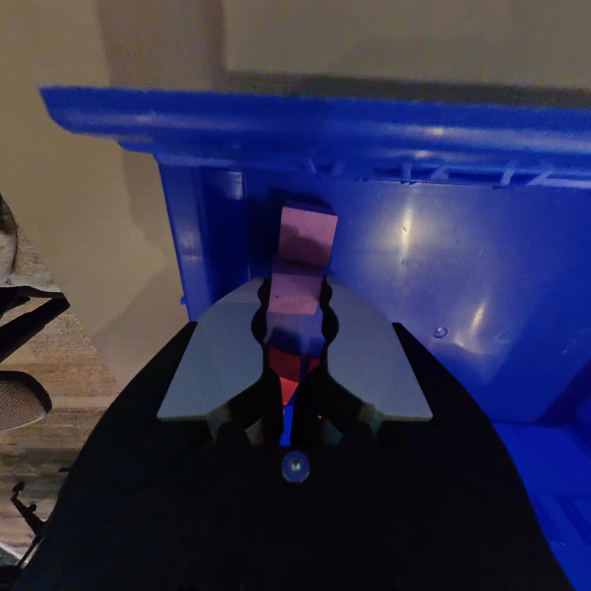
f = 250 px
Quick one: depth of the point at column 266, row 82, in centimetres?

11.3cm.

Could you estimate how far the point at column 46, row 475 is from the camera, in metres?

1.799m.

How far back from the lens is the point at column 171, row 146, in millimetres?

55mm.

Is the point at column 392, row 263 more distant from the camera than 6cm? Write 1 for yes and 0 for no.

1

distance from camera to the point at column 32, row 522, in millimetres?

1843mm.

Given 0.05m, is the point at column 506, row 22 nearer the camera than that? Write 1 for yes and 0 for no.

0

